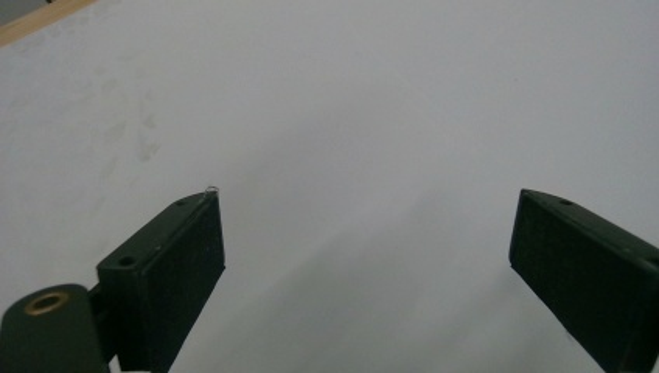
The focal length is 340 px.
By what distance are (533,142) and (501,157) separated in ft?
0.057

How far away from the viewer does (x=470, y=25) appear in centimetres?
19.5

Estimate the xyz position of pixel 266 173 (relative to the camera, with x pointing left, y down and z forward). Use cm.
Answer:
(3.1, -0.6, 16.4)

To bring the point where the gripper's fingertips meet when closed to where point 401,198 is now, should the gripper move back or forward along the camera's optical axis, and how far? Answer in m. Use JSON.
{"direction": "forward", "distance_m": 0.034}

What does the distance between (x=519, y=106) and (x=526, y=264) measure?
99 mm

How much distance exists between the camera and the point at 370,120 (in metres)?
0.171

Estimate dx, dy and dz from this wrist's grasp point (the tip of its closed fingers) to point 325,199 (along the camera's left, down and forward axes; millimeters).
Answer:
(12, -1, 39)

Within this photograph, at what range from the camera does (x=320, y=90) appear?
186 millimetres

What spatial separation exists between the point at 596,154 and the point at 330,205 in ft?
0.383

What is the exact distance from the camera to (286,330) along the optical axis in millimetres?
126

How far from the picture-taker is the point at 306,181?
0.520ft

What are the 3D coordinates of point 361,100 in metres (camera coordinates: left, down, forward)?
(-0.017, -0.046, 0.178)

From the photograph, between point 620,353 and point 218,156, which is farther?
point 218,156

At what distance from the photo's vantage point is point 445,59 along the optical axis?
184mm

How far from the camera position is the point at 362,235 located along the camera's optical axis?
0.141 meters

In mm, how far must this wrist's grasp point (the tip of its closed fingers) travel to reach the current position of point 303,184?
50

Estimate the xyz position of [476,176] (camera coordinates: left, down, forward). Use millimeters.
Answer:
(-64, -4, 147)

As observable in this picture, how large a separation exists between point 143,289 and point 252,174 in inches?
4.24

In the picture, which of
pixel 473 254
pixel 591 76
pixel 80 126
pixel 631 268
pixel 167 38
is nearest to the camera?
pixel 631 268

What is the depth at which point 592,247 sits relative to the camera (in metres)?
0.069

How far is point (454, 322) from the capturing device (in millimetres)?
119

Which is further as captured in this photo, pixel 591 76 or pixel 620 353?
pixel 591 76

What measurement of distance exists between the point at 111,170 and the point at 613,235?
8.21 inches

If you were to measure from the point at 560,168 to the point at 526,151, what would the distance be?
1.5cm

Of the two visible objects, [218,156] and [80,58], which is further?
[80,58]

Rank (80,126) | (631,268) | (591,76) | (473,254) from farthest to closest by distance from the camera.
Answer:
(80,126), (591,76), (473,254), (631,268)

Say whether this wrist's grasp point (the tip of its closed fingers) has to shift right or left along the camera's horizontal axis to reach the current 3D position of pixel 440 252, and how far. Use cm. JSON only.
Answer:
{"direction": "right", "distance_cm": 3.4}
